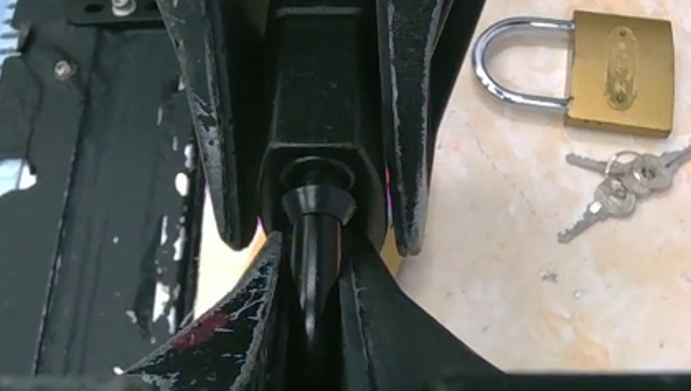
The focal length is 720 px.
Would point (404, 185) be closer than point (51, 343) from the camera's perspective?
Yes

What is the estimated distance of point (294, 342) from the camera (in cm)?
11.1

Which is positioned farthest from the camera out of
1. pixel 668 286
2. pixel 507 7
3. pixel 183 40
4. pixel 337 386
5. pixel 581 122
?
pixel 507 7

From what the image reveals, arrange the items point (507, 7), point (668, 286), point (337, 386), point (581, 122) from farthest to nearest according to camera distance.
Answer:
point (507, 7), point (581, 122), point (668, 286), point (337, 386)

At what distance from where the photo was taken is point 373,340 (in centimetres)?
9.1

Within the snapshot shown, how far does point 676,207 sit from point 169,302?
245mm

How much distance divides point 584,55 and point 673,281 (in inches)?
4.67

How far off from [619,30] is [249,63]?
0.279 metres

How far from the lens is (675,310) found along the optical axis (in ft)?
1.057

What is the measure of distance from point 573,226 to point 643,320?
5.2cm

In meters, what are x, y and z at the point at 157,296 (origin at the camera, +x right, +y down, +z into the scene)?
(-0.089, 0.047, 0.340)

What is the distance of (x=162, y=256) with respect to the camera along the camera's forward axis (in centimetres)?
34.8

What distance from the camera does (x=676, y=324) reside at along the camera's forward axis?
320 mm

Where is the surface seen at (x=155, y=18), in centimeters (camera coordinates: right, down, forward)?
(-10.7, -9.9, 39.4)

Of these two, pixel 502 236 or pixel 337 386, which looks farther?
pixel 502 236

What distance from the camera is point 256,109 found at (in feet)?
0.480

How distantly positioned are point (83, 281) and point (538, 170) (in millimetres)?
227

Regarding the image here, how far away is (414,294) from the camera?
33.3 cm

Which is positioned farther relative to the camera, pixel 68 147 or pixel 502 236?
pixel 68 147

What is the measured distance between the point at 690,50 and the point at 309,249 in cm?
32.8

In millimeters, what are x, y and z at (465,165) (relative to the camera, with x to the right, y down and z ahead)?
(60, -15, 357)

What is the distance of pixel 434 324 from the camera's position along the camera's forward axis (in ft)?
0.317

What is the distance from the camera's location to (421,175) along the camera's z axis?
0.138 meters
